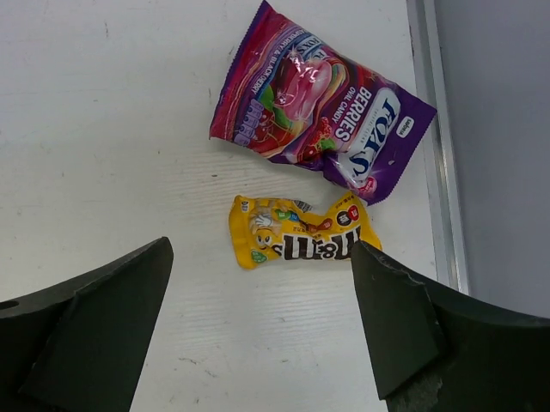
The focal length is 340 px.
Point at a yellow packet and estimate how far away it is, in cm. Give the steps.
Location: (301, 233)
Edge pixels: (230, 233), (368, 219)
Apparent size = √((368 - 230)² + (233 - 219)²) = 139 px
Physical size ≈ 11.5 cm
Distance = focal length × physical size / apparent size = 340 × 11.5 / 139 = 28.1 cm
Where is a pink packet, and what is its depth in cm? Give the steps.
Location: (318, 108)
Edge pixels: (231, 64), (408, 163)
Apparent size = √((408 - 231)² + (163 - 64)²) = 203 px
Physical size ≈ 16.4 cm
Distance = focal length × physical size / apparent size = 340 × 16.4 / 203 = 27.5 cm
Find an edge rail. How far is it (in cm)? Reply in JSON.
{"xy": [438, 172], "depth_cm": 31.7}
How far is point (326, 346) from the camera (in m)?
0.300
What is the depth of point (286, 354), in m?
0.297
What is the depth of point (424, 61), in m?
0.314
